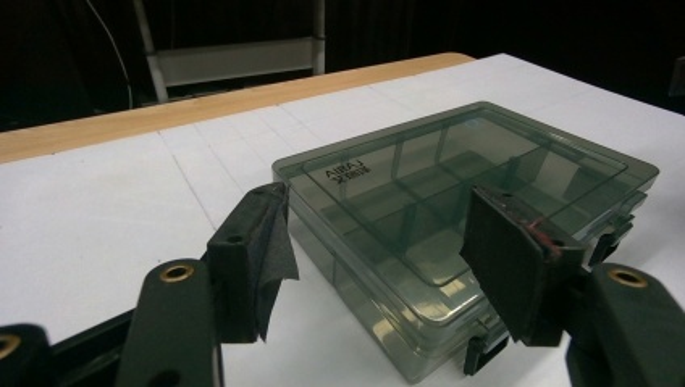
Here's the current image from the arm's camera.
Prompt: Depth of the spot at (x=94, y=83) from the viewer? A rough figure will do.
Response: ~137 centimeters

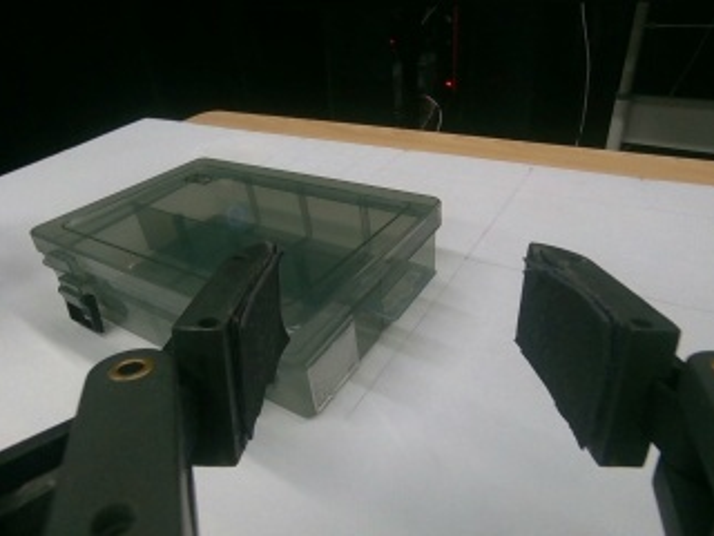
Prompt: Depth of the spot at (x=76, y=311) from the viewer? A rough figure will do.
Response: ~28 centimeters

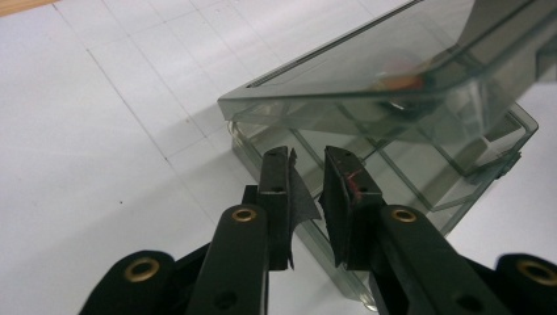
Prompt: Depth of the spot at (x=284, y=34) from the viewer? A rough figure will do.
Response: ~25 centimeters

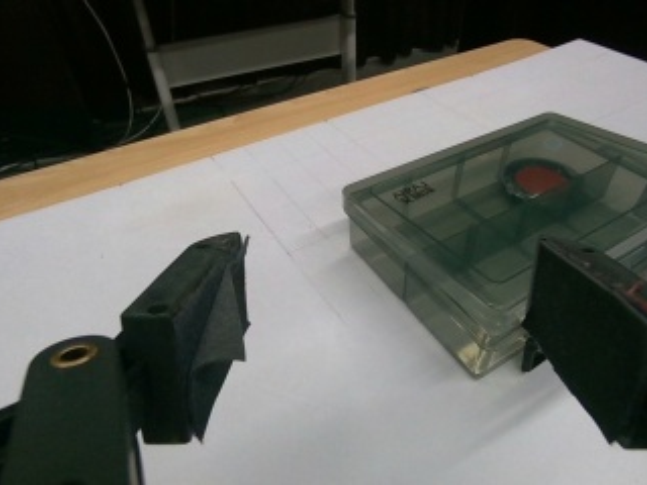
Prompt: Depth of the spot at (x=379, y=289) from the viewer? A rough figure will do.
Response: ~28 centimeters

